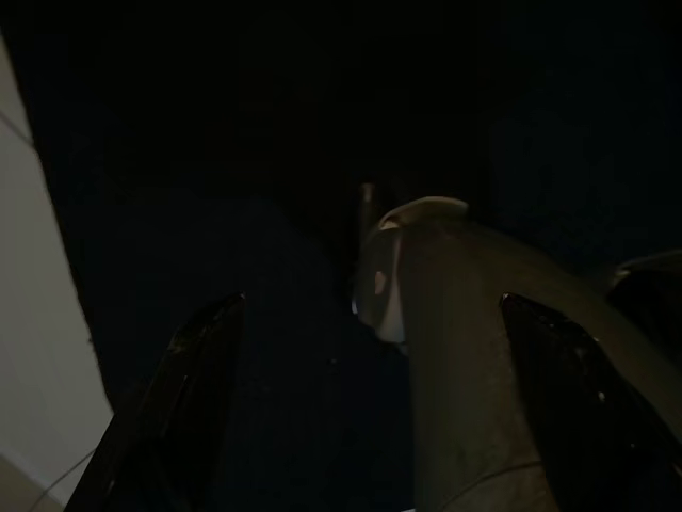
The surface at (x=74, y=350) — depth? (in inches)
24.1 inches

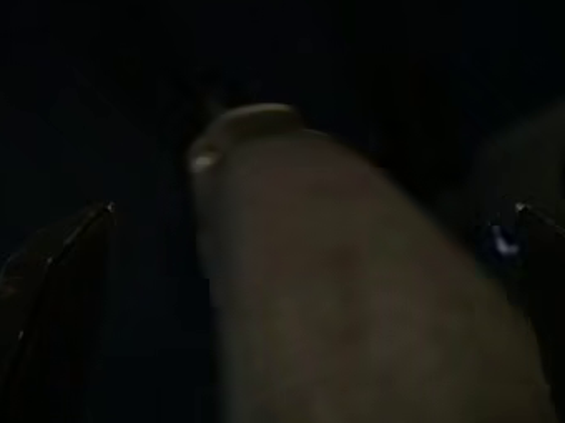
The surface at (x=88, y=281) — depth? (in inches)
3.8 inches

